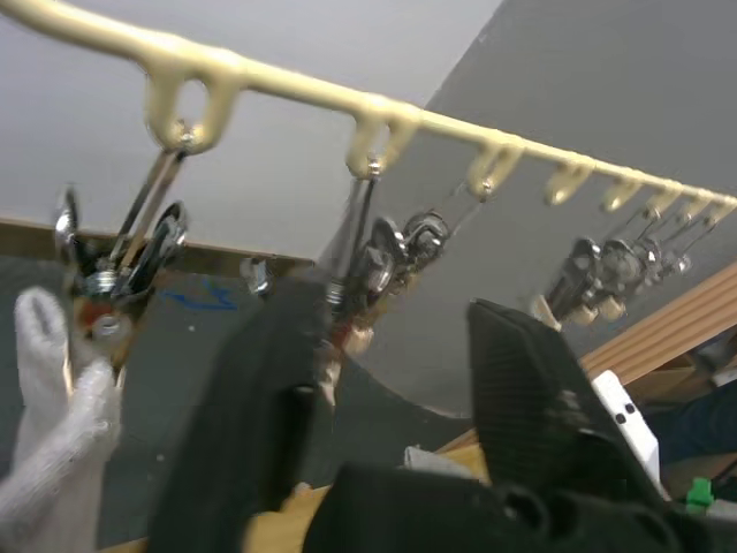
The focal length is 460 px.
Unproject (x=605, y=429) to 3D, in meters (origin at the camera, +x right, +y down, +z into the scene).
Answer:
(0.034, 0.022, 0.064)

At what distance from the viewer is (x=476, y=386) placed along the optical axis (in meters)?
0.09

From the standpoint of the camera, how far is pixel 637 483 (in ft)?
0.19

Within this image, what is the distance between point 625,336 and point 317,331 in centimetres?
50.7

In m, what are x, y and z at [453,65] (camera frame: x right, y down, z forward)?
(0.182, -0.439, 0.937)

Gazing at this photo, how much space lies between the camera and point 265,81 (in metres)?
0.10

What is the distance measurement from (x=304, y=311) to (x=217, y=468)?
31 millimetres

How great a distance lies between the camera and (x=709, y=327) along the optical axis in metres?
0.43

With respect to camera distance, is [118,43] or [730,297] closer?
[118,43]

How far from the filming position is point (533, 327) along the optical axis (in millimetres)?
83

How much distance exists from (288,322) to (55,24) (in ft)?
0.22

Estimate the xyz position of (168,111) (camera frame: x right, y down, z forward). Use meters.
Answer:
(-0.044, -0.037, 0.101)

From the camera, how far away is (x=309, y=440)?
68 millimetres

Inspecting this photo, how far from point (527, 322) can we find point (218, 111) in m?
0.08

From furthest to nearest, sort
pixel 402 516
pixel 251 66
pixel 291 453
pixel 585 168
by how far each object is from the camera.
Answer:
pixel 585 168 > pixel 251 66 > pixel 291 453 > pixel 402 516

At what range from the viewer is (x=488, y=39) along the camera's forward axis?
886mm

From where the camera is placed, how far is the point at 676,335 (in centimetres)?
45.1

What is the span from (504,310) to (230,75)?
3.03 inches

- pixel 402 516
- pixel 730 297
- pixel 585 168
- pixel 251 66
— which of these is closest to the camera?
pixel 402 516

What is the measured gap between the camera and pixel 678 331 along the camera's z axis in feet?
1.47

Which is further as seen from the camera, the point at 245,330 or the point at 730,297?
the point at 730,297

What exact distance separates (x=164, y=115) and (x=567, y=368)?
0.321ft

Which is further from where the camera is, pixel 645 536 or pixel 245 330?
pixel 245 330
